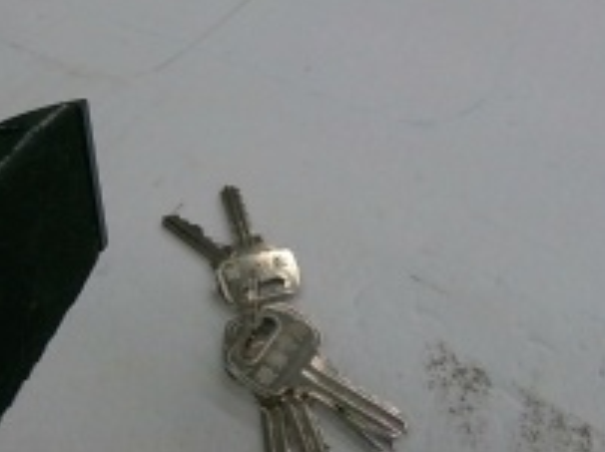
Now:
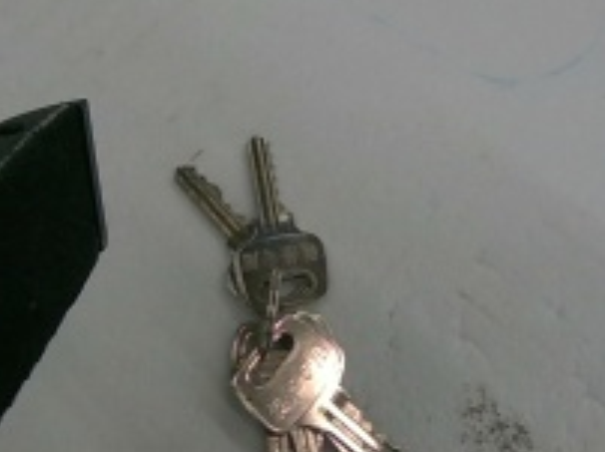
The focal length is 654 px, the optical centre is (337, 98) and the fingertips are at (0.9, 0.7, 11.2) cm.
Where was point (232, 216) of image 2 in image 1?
[213, 244]
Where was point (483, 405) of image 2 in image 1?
[444, 357]
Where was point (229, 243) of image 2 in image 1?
[212, 265]
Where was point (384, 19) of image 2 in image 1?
[323, 92]
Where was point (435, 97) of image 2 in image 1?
[371, 140]
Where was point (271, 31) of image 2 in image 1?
[231, 112]
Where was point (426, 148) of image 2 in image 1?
[369, 177]
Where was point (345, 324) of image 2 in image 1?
[319, 313]
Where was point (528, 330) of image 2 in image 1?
[473, 296]
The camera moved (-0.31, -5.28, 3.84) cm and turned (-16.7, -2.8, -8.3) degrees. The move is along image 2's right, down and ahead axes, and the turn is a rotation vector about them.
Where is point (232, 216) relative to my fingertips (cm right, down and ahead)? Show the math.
In image 1: (213, 244)
Lens distortion: small
Corrected for the turn = (213, 244) rotated by (16.7, 2.8, 8.3) degrees = (242, 35)
Parallax in y = 35 - 216 = -181 px
Pixels from centre = 35 - 98 = -63 px
Depth = (focal length * move down - pixels from centre * move ahead) / parallax = (654 * (-5.28) - (-63) * 3.84) / (-181) = (-3453.12 - (-241.92)) / (-181) = -3211.2 / (-181) = 17.7 cm
Right of the camera = (x - centre x) * depth / focal length = (232 - 337) * 17.7 / 654 = -2.8 cm
Down from the camera = (y - centre y) * depth / focal length = (216 - 98) * 17.7 / 654 = 3.2 cm
Offset = (right, down, depth) - fingertips = (-2.8, 3.2, 17.7) - (0.9, 0.7, 11.2) = (-3.7, 2.5, 6.5) cm
Is that point where the fingertips would close? no
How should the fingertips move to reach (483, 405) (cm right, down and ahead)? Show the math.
In image 1: (444, 357)
Lens distortion: small
Corrected for the turn = (444, 357) rotated by (16.7, 2.8, 8.3) degrees = (446, 170)
Parallax in y = 170 - 405 = -235 px
Pixels from centre = 170 - 98 = 72 px
Depth = (focal length * move down - pixels from centre * move ahead) / parallax = (654 * (-5.28) - 72 * 3.84) / (-235) = (-3453.12 - 276.48) / (-235) = -3729.6 / (-235) = 15.9 cm
Right of the camera = (x - centre x) * depth / focal length = (483 - 337) * 15.9 / 654 = 3.5 cm
Down from the camera = (y - centre y) * depth / focal length = (405 - 98) * 15.9 / 654 = 7.5 cm
Offset = (right, down, depth) - fingertips = (3.5, 7.5, 15.9) - (0.9, 0.7, 11.2) = (2.6, 6.8, 4.7) cm
Is that point where the fingertips would close? no
